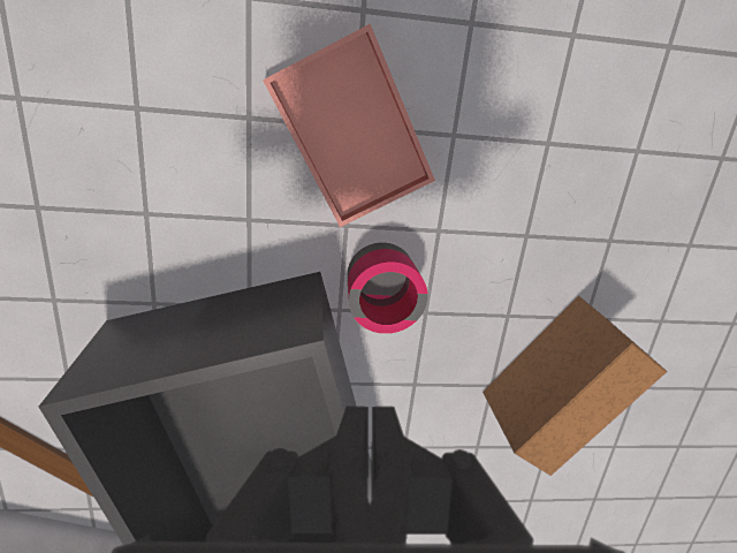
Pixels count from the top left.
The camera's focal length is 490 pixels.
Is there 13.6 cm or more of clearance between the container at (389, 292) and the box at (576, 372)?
no
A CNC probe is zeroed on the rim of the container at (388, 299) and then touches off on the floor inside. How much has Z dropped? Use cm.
2.7 cm
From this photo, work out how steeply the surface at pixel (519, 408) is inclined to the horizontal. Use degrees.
90 deg
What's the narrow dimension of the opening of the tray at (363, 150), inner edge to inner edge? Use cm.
4.6 cm
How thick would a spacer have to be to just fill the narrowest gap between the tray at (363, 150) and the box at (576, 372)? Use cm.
11.2 cm
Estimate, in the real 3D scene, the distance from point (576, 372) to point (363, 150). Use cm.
15.3 cm
